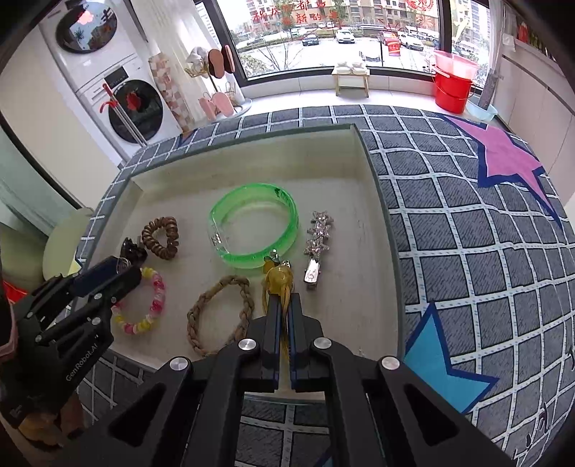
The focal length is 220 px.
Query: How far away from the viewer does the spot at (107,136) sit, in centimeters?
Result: 90 cm
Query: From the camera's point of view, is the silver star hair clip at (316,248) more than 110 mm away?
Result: yes
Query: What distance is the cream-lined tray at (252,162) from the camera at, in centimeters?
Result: 21 cm
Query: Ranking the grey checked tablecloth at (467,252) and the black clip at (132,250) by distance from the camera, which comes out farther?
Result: the black clip
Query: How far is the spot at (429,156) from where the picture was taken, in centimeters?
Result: 18 cm
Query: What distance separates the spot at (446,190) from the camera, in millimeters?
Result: 154 mm
